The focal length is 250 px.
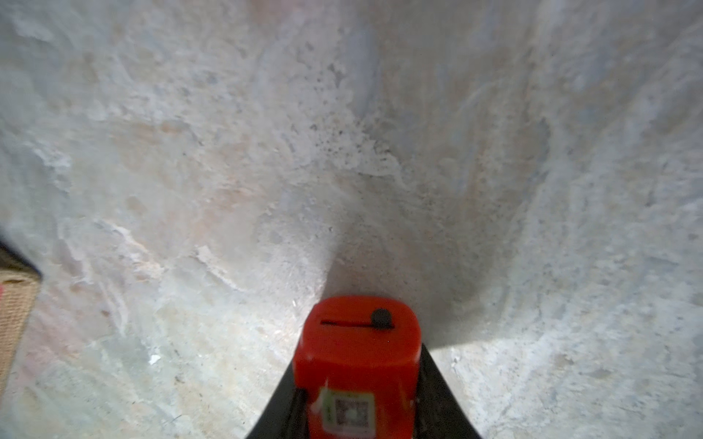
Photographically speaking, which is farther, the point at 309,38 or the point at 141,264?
the point at 141,264

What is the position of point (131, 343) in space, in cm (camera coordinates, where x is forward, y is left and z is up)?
(12.9, 11.8, -6.2)

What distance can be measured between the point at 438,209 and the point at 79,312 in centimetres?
18.3

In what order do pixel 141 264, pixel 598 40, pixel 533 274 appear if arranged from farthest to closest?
pixel 141 264, pixel 533 274, pixel 598 40

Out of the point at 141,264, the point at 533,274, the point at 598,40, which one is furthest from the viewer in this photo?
the point at 141,264

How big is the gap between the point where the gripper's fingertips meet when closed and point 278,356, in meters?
0.043

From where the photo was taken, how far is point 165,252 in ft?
0.341

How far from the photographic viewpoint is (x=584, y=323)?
0.283ft

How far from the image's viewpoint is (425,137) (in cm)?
7.5

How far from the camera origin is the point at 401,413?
70 millimetres

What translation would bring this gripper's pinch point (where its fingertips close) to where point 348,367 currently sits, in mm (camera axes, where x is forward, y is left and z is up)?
(-28, 3, 12)

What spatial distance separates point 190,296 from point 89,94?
0.261 ft

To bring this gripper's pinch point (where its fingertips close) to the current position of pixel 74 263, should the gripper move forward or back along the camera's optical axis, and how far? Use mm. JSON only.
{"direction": "forward", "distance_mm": 20}

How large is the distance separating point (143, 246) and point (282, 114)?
0.274 ft

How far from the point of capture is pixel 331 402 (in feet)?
0.228

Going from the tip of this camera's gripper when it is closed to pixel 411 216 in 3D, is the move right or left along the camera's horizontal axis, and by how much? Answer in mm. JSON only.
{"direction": "right", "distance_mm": 18}

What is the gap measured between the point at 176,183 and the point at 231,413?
0.122 meters

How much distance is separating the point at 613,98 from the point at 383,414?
0.102 metres

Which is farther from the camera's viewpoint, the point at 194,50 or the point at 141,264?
the point at 141,264

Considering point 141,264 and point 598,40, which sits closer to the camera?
point 598,40

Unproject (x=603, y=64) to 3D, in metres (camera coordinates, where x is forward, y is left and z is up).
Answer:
(0.064, -0.064, 0.037)

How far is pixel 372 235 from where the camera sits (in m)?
0.087

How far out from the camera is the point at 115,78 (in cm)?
8.4

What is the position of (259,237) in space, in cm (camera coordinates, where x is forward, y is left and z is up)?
(9.4, 3.7, -0.7)

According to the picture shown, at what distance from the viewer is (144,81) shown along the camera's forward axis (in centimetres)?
8.3

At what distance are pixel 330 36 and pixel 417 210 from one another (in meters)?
0.055

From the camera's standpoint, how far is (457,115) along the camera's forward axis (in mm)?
72
